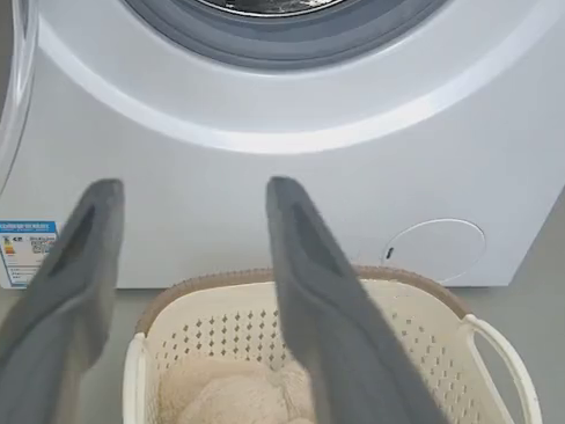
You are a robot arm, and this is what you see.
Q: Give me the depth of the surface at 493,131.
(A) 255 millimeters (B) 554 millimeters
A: (B)
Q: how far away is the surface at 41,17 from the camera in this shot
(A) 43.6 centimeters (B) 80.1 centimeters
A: (A)
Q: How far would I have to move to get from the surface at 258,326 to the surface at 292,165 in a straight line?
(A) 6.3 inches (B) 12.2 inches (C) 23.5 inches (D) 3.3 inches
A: (A)
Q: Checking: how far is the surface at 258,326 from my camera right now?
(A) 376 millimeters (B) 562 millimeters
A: (B)
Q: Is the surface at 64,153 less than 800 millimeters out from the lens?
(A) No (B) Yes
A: (B)
